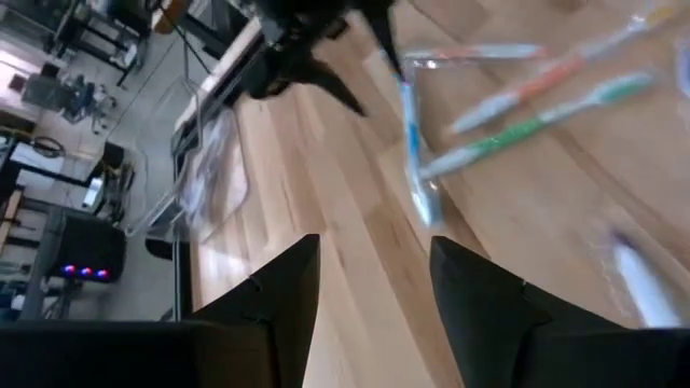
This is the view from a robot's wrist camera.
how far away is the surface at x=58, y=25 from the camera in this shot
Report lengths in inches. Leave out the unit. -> 168.3
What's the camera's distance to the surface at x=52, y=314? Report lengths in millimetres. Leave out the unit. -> 2997
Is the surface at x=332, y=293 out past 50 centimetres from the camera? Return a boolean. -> False
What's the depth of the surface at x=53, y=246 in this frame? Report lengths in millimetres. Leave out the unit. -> 2928
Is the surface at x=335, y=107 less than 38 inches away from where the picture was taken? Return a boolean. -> True
